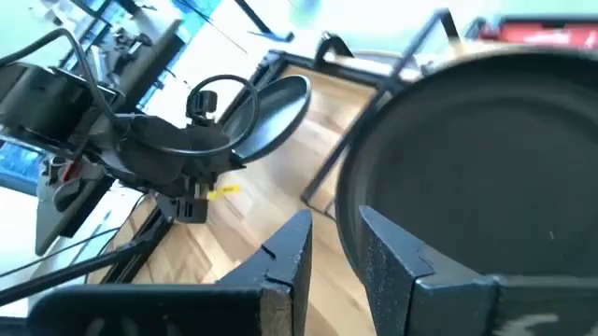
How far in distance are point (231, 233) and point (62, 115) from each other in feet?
1.059

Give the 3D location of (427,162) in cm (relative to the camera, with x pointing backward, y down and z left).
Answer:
(-23.4, -0.4, -9.5)

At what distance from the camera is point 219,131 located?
1.243 ft

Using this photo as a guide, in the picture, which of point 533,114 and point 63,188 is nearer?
point 533,114

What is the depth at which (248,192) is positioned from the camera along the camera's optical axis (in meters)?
0.569

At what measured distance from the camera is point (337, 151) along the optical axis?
0.251 meters

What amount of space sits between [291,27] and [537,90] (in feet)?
8.425

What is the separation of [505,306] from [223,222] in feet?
1.866

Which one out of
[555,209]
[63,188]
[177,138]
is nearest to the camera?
[555,209]

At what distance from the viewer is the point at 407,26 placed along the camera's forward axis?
5.787ft

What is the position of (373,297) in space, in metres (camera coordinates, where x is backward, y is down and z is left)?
(-0.085, 0.036, -0.019)

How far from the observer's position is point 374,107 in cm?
24.7

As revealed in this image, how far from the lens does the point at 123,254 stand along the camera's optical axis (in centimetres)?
62.2

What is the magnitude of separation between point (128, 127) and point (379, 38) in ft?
6.042

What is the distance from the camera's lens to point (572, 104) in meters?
0.193

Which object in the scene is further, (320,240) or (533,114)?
(320,240)

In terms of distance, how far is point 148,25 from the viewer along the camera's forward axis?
3.054 feet

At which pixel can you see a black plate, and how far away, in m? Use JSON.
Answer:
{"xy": [468, 177], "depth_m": 0.215}
